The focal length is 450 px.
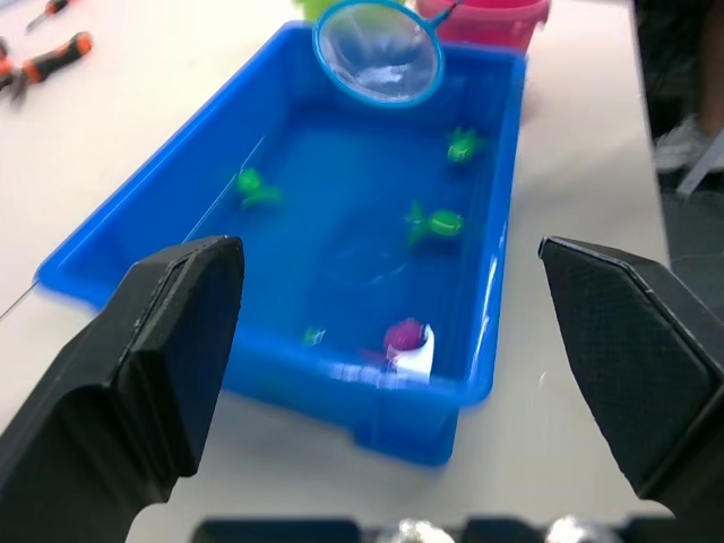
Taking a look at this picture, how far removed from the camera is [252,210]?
0.314 metres

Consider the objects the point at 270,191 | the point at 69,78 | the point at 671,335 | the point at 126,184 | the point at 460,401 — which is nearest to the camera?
the point at 671,335

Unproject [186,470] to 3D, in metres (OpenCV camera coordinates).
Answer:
(-0.027, 0.031, 0.069)

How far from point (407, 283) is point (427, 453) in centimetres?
10.0

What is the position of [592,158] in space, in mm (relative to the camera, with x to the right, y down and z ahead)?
(199, -96, 380)

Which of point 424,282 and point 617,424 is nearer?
point 617,424

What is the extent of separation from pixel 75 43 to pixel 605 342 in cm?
62.0

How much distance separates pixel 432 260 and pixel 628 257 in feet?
0.665

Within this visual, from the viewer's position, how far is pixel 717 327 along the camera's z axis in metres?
0.061

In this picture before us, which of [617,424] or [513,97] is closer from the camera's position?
[617,424]

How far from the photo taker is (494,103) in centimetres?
33.6

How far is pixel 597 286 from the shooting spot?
78 mm

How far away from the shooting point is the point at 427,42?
0.248 metres

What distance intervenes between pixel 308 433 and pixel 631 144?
0.379 metres

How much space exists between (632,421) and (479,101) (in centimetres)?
31.8

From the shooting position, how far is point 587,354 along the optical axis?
0.268ft

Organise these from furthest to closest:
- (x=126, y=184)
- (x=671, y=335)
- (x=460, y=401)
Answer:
(x=126, y=184), (x=460, y=401), (x=671, y=335)

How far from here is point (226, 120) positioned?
0.983 ft

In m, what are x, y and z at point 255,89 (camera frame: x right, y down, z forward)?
(-0.078, -0.132, 0.324)

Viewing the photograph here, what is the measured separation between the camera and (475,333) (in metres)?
0.189

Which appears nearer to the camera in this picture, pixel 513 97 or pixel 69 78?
pixel 513 97

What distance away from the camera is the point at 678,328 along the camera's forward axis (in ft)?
0.199

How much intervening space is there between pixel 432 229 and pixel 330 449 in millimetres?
148
